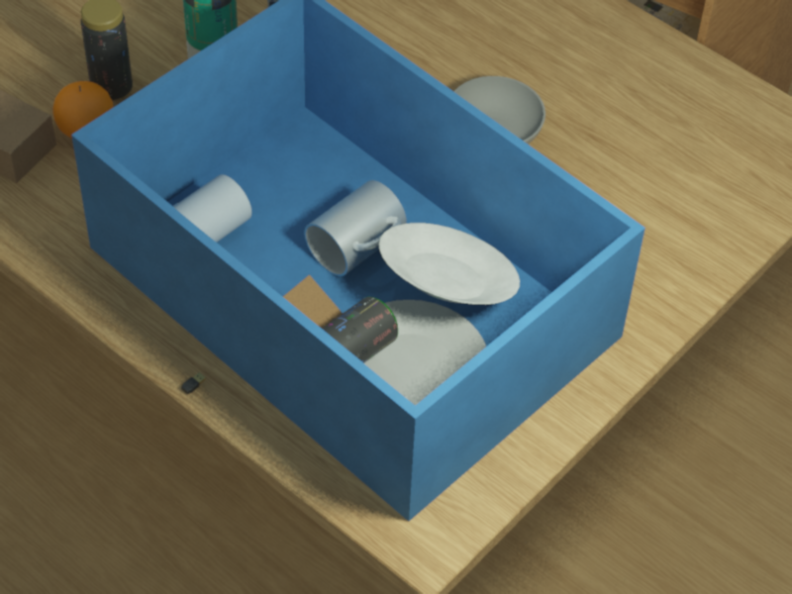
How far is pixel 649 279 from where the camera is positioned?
7.890ft

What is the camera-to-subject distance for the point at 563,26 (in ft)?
8.877

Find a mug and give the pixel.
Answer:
(353,228)

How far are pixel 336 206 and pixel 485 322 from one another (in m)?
0.250

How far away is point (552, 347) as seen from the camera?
2.178 meters

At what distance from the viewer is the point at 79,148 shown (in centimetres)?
224.5

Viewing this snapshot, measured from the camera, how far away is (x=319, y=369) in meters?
2.100

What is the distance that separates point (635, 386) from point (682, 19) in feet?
4.533

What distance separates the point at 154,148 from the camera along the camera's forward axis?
7.769 ft

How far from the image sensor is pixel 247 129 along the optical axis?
250.5 cm

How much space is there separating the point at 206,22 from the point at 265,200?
284 mm

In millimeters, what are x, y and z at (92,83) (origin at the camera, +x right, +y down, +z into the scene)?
(-424, -298, 2504)

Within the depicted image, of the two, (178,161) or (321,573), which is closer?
(178,161)

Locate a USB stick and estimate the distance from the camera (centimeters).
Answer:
(192, 383), 226.8 centimeters

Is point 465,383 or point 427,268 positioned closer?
point 465,383

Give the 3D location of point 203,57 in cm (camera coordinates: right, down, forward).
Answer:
(-25.1, -31.1, 233.1)

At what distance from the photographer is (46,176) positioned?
8.166ft

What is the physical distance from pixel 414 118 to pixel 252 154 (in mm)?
266

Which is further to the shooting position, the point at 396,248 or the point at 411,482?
the point at 396,248
